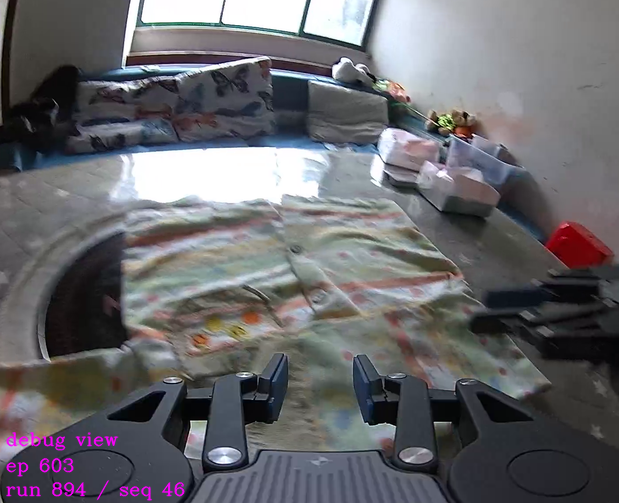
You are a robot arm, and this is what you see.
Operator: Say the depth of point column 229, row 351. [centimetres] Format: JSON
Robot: {"estimate_cm": 20.2}
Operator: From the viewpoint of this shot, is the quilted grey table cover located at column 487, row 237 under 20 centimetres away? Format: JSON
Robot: {"estimate": false}
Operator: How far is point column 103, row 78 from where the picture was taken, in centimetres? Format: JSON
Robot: {"estimate_cm": 136.9}
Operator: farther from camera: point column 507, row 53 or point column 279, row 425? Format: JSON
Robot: {"estimate": "point column 507, row 53"}
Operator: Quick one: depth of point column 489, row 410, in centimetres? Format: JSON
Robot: {"estimate_cm": 7.6}
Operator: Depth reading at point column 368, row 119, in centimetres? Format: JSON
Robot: {"estimate_cm": 202.6}
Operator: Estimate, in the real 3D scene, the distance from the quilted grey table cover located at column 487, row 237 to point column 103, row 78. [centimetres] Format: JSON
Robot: {"estimate_cm": 193.7}
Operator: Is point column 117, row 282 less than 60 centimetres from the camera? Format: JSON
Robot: {"estimate": true}
